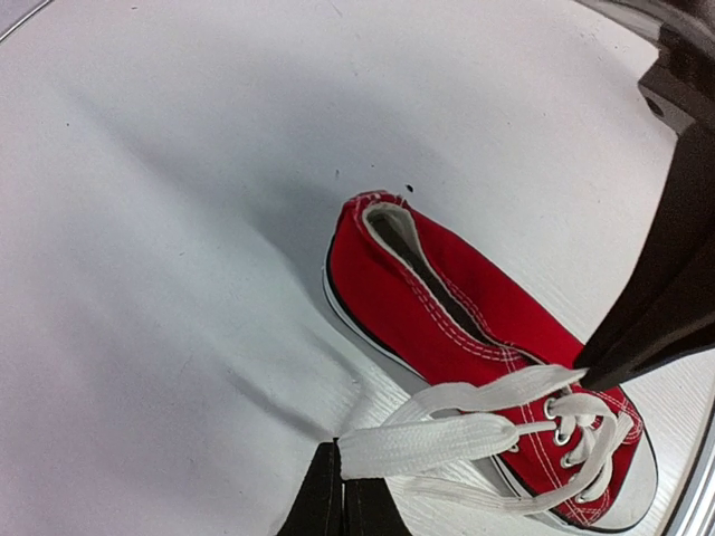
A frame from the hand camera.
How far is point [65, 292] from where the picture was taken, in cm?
Its depth is about 16.9 centimeters.
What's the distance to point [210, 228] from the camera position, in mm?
It's about 191 millimeters away.
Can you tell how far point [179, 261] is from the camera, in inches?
Point [179, 261] sits about 7.2 inches away.
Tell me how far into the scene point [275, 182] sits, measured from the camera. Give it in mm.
I'd say 203 millimeters.
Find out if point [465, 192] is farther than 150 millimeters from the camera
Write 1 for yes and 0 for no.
1
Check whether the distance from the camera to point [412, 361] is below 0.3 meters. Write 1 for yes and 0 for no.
1
